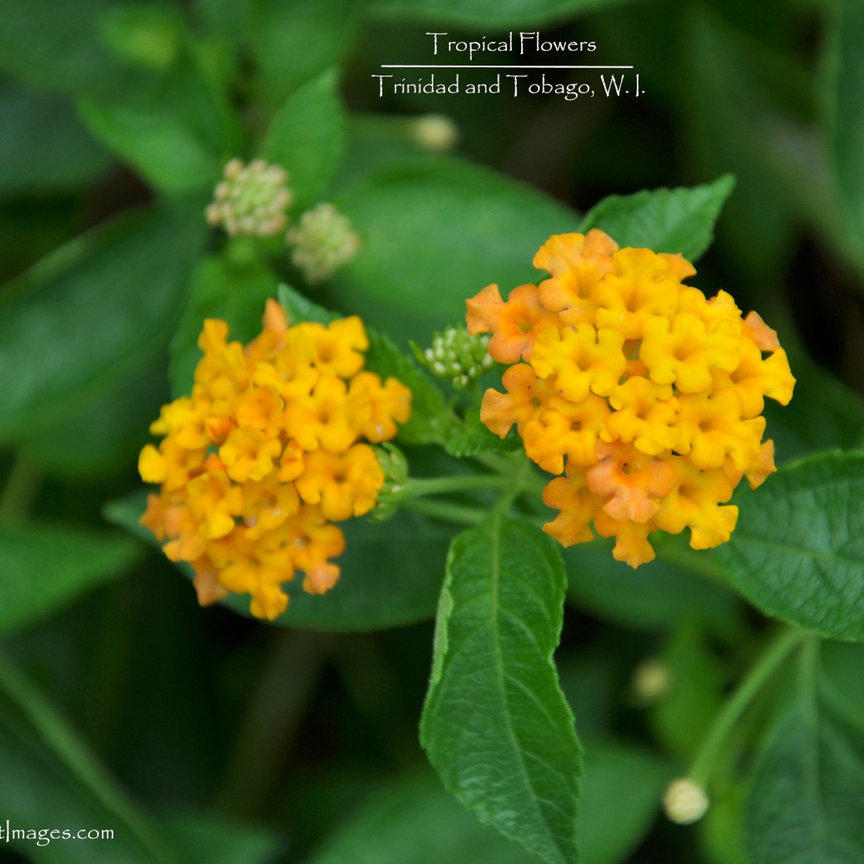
- real distance the unopened bud near (251, 198) to the green stem near (742, 701): 8.5 centimetres
- depth reading for the green stem near (742, 701): 20.7 centimetres
- estimated depth of point (821, 573): 18.7 centimetres
- less depth (the unopened bud near (251, 198) vs point (144, 31)): the unopened bud near (251, 198)
- point (9, 555) or point (234, 475) in front: point (234, 475)
